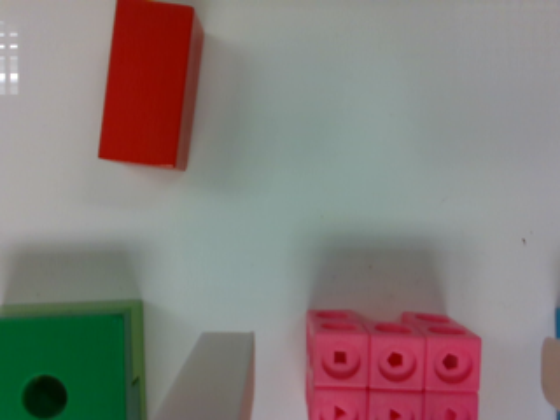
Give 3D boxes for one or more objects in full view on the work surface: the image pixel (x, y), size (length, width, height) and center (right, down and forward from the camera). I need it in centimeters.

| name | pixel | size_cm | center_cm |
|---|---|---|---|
| pink cube block | [338, 342] | [2.1, 2.1, 4.0] | [2.1, 5.2, 21.0] |
| pink cube block | [454, 352] | [2.3, 2.3, 3.9] | [5.9, 5.2, 21.0] |
| pink cube block | [408, 317] | [2.0, 0.2, 1.9] | [6.0, 4.4, 22.1] |

